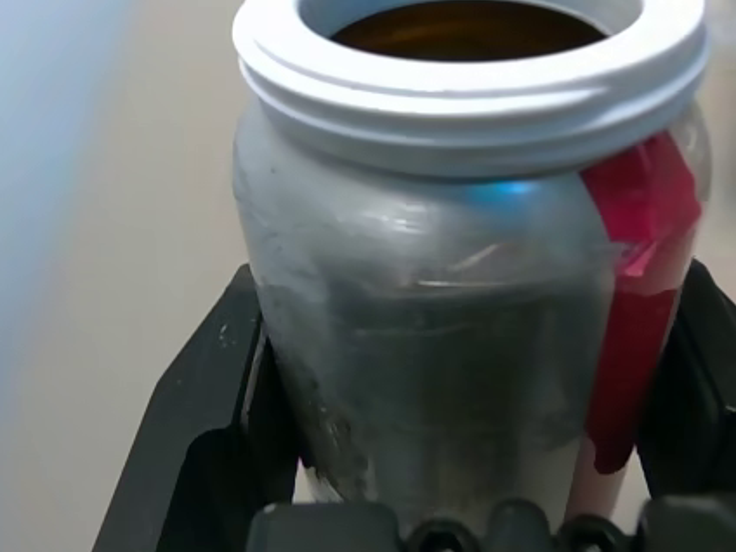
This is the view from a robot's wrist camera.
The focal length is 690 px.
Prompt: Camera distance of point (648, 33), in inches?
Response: 2.5 inches.

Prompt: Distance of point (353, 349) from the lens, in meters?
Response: 0.073 meters.

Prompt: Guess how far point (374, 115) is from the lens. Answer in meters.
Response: 0.060 meters.

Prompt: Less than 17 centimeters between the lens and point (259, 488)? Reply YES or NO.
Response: YES.

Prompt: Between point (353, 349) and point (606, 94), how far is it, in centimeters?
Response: 3.6 centimeters.

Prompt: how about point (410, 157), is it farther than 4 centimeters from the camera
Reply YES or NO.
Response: YES.

